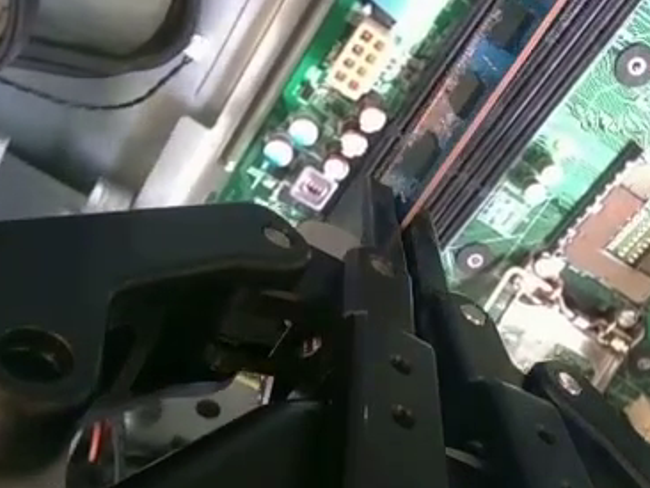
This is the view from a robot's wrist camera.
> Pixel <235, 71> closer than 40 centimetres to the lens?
Yep
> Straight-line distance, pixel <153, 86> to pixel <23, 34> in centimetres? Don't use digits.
Four centimetres
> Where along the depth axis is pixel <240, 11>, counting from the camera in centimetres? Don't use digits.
Twenty-one centimetres
